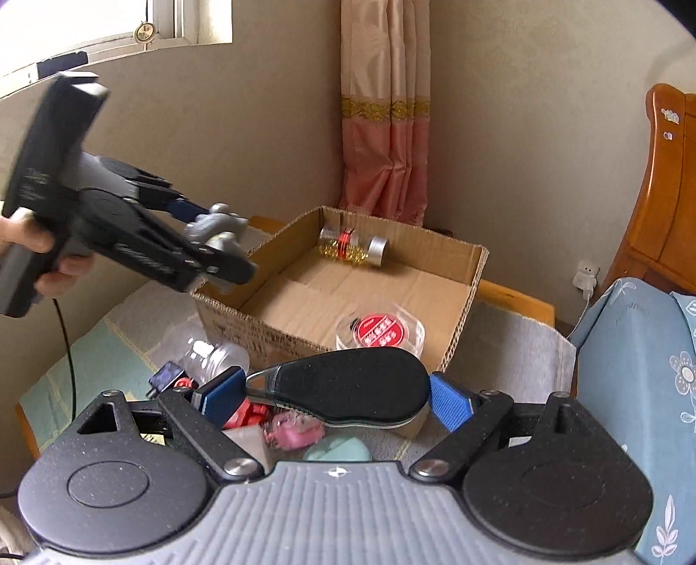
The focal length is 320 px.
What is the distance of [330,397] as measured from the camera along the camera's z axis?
123 millimetres

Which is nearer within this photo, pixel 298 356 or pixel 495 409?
pixel 495 409

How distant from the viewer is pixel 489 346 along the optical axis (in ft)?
1.136

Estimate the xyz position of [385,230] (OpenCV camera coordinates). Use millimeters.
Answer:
(66, -94, 437)

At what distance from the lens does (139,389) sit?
0.301 meters

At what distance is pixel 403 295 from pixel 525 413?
1.073 feet

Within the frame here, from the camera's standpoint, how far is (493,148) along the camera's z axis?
0.871m

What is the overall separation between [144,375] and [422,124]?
851mm

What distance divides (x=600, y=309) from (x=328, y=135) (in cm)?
94.8

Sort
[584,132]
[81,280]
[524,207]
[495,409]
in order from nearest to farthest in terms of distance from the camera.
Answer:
[495,409], [81,280], [584,132], [524,207]

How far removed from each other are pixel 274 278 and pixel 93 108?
31.8 cm

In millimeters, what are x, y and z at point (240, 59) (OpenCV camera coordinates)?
(-186, -459, 477)

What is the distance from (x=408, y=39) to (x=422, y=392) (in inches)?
31.59

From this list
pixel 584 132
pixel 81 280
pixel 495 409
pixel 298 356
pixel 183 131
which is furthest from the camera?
pixel 584 132

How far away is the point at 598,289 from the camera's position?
82.6 cm

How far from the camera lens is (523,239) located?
0.982 m

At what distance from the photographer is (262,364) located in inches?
12.20

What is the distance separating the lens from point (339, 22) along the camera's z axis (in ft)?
2.073

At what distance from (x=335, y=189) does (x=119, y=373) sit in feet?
2.654

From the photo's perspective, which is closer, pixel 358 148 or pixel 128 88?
pixel 128 88

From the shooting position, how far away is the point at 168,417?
75 millimetres

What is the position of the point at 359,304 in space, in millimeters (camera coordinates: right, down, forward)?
(26, 7, 384)

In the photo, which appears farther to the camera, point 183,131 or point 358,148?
point 358,148
